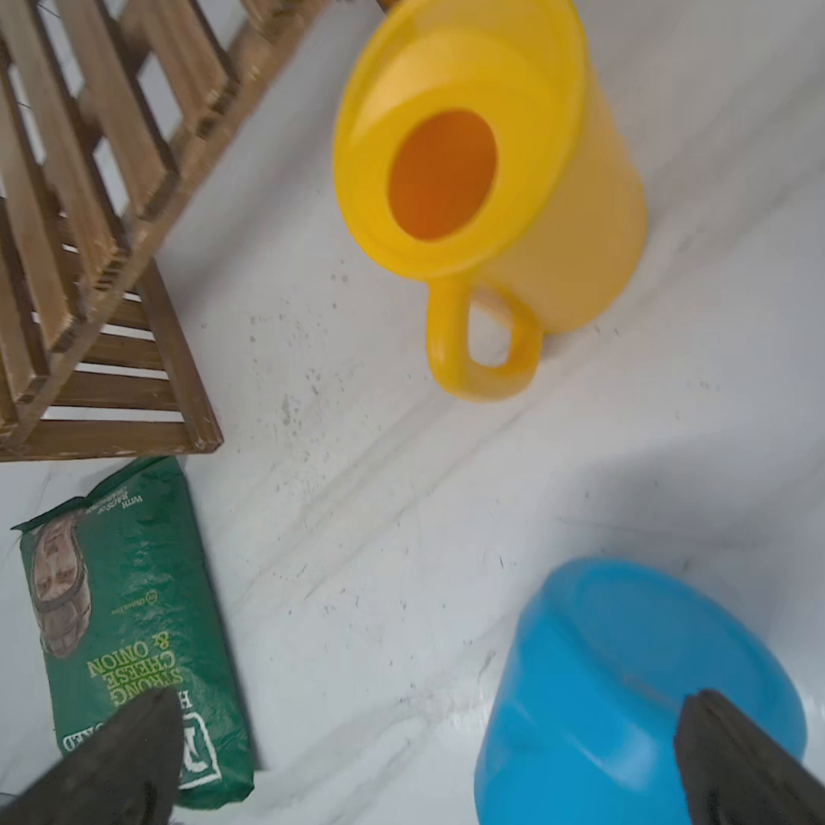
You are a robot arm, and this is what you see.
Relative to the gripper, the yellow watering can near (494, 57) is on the right.
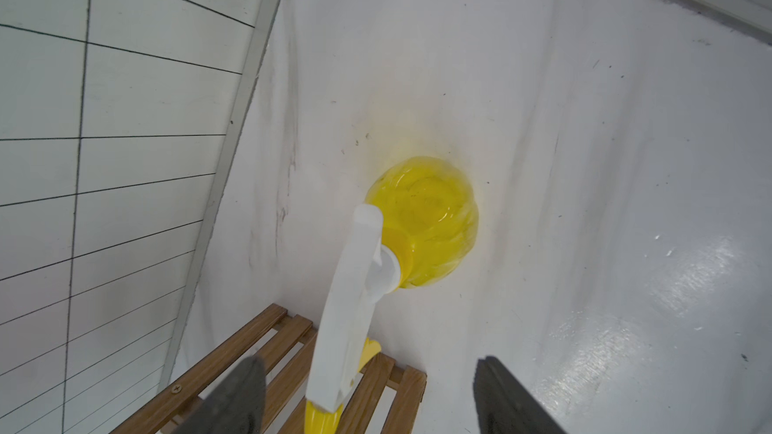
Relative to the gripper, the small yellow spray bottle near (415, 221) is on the right.
